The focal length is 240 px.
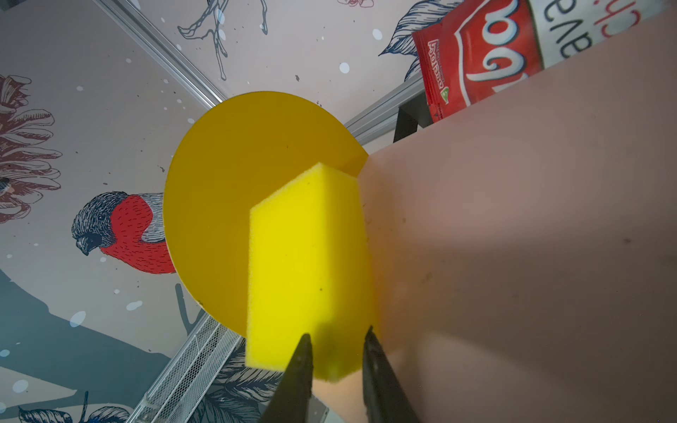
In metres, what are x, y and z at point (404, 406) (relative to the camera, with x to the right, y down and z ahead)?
(0.017, 0.048, 0.061)

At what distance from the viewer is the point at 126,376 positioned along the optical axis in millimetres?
447

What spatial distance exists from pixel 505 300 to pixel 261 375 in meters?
0.649

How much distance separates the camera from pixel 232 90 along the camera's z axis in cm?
52.6

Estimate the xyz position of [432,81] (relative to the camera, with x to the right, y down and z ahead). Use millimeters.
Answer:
(86, -109, 217)

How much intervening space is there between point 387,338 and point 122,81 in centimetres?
66.2

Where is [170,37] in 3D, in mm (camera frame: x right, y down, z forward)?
(-349, -332, 494)

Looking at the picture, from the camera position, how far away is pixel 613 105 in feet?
0.329

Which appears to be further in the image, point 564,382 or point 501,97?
point 501,97

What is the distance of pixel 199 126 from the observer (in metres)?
0.172

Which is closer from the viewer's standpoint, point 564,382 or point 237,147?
point 564,382

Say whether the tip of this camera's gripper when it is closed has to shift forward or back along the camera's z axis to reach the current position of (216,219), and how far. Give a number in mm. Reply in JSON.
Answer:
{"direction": "forward", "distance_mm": 76}

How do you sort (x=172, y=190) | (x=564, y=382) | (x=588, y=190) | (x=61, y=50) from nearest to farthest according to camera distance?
(x=564, y=382) < (x=588, y=190) < (x=172, y=190) < (x=61, y=50)

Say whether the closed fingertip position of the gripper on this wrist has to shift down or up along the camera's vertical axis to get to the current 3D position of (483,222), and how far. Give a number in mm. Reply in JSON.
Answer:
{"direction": "up", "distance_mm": 44}

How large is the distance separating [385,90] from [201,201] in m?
0.296

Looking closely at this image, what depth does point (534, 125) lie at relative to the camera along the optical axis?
12.5 cm

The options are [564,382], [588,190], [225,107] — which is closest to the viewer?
[564,382]

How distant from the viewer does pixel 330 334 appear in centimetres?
8.6

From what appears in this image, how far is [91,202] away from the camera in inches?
17.44

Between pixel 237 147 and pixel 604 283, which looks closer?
pixel 604 283

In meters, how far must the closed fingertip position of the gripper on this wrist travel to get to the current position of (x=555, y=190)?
0.105

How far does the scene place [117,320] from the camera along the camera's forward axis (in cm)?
44.8

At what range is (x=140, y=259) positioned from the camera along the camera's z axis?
47.6 cm

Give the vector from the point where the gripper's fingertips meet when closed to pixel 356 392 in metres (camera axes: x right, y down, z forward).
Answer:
(0.009, 0.024, 0.008)

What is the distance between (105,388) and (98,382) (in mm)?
17

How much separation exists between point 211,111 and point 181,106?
1.514 feet

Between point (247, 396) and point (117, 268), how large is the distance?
0.384 meters
